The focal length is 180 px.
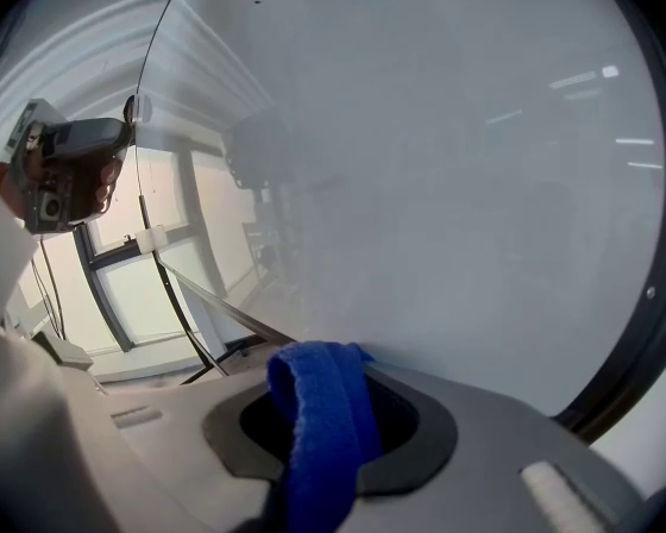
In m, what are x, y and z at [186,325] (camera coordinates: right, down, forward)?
(-0.865, 0.344, 0.859)

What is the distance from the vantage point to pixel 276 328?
0.534 ft

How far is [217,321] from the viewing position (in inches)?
44.26

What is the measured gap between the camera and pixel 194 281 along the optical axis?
297 millimetres

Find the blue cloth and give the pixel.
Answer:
(319, 433)

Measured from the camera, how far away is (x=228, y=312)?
0.736ft

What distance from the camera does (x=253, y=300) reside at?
0.562 feet

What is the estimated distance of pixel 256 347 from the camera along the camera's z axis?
1189 mm

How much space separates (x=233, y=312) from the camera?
0.699 feet

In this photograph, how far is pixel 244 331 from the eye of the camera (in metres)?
1.197

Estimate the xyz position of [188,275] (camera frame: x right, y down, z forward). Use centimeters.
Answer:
(-30.0, 1.8, 31.5)
